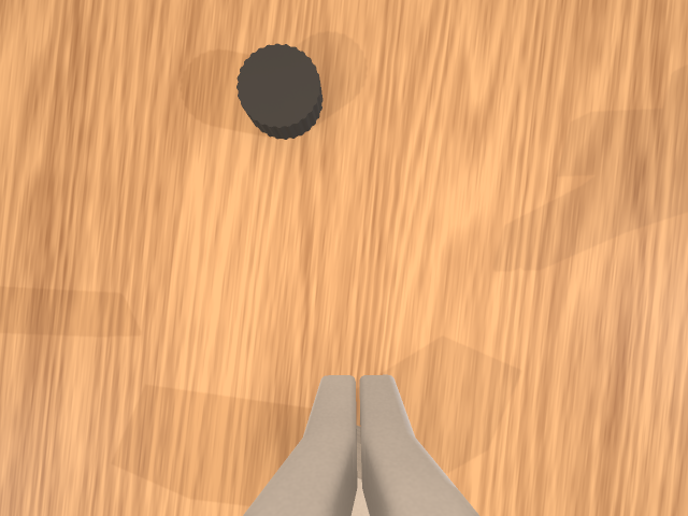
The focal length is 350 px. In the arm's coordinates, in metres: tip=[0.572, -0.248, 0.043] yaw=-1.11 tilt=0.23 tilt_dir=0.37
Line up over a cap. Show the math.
Cap: pixel (281, 90)
Where the gripper would land: (354, 353)
Offset right in the picture ≈ -0.025 m
Offset up in the picture ≈ 0.102 m
Picture right, in the arm's axes = (cos(yaw), sin(yaw)) = (cos(-1.11), sin(-1.11)) = (0.445, -0.896)
Picture up, in the arm's axes = (-sin(yaw), cos(yaw)) = (0.896, 0.445)
Move = offset right · picture right + offset up · picture up = -0.025 · (0.445, -0.896) + 0.102 · (0.896, 0.445) = (0.080, 0.068) m
Goal = tip + move = (0.572, -0.248) + (0.080, 0.068) = (0.652, -0.180) m
Distance to move = √(0.080² + 0.068²) = 0.105 m
Lined up to begin with (within 0.02 m)? 0.105 ≥ 0.02, so no
